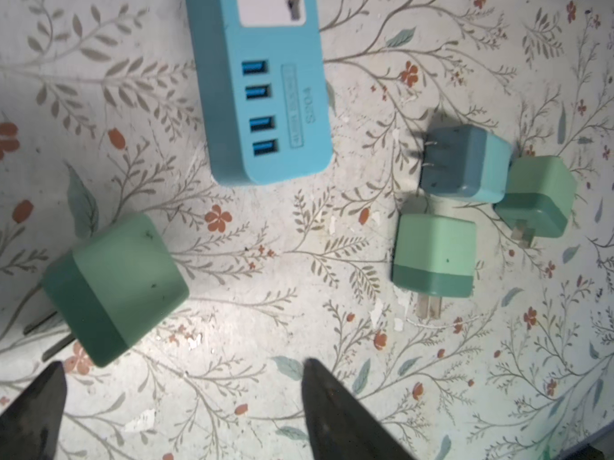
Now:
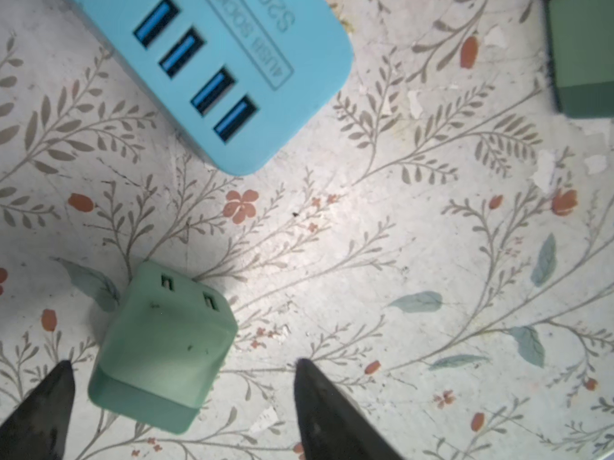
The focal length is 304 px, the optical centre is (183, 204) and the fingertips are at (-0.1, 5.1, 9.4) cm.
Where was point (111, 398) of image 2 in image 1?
[62, 290]
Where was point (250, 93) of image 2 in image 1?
[279, 140]
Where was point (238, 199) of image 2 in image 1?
[218, 214]
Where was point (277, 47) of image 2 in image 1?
[301, 127]
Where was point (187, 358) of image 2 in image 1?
[145, 293]
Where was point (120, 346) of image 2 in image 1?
[102, 247]
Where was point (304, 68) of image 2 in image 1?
[307, 148]
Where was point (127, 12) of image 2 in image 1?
[244, 51]
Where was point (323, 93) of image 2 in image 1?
[309, 168]
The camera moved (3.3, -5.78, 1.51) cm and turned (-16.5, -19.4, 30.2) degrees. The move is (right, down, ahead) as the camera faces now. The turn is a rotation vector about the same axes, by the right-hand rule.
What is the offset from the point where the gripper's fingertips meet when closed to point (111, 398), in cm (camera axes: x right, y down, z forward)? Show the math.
In image 1: (62, 290)
Lens distortion: small
With the camera's turn undone = (62, 290) rotated by (16.5, 19.4, -30.2) degrees = (201, 220)
Disparity in y = 220 − 398 = -178 px
Pixels from centre = 220 − 204 = 16 px
Depth = (focal length × move down − pixels from centre × move ahead) / disparity = (304 × (-5.78) − 16 × 1.51) / (-178) = (-1757.12 − 24.16) / (-178) = -1781.28 / (-178) = 10.0 cm
Right of the camera ≈ -2.4 cm
Down from the camera ≈ 6.0 cm
Offset = (right, down, depth) − fingertips = (-2.4, 6.0, 10.0) − (-0.1, 5.1, 9.4) = (-2.3, 0.9, 0.6) cm
If I closed now, would that point be between the fingertips? maybe
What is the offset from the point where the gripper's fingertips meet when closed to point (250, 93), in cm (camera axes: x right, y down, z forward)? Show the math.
In image 1: (279, 140)
Lens distortion: small
With the camera's turn undone = (279, 140) rotated by (16.5, 19.4, -30.2) degrees = (339, -67)
Disparity in y = -67 − 93 = -160 px
Pixels from centre = -67 − 204 = -271 px
Depth = (focal length × move down − pixels from centre × move ahead) / disparity = (304 × (-5.78) − (-271) × 1.51) / (-160) = (-1757.12 − (-409.21)) / (-160) = -1347.91 / (-160) = 8.4 cm
Right of the camera ≈ 1.9 cm
Down from the camera ≈ -2.9 cm
Offset = (right, down, depth) − fingertips = (1.9, -2.9, 8.4) − (-0.1, 5.1, 9.4) = (2.0, -8.0, -1.0) cm
If I closed now, would that point be between the fingertips? no
